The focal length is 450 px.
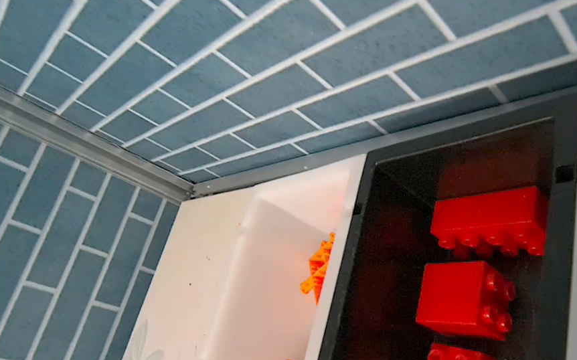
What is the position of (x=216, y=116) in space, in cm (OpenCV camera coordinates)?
(-6.8, -5.9, 51.0)

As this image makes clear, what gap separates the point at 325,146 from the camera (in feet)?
1.568

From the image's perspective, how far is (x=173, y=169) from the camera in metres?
0.720

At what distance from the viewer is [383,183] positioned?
0.815 ft

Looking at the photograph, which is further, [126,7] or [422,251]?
[126,7]

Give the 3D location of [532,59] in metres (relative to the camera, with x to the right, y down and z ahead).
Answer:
(0.155, -0.072, 0.269)

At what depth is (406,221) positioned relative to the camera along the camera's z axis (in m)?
0.255

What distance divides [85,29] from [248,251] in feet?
0.798

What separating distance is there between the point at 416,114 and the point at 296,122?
12.9cm

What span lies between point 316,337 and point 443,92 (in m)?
0.200

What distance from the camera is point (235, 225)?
0.537 m

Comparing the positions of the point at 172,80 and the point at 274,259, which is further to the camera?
the point at 172,80

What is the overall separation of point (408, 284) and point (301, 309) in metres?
0.117

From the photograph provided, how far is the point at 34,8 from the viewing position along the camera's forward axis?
1.469 ft

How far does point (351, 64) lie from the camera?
0.343m

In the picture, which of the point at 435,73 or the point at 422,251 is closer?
the point at 422,251

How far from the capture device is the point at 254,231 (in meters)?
0.337

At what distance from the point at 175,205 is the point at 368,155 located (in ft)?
1.828

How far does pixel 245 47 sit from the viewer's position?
37.7cm

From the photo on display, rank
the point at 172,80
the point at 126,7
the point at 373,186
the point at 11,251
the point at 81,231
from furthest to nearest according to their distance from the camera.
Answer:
the point at 81,231 > the point at 11,251 > the point at 172,80 > the point at 126,7 > the point at 373,186

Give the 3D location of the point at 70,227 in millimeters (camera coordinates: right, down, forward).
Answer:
(-283, 65, 688)

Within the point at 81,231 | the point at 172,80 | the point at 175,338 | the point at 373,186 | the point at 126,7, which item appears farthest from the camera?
the point at 81,231

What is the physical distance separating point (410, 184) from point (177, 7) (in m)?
0.218
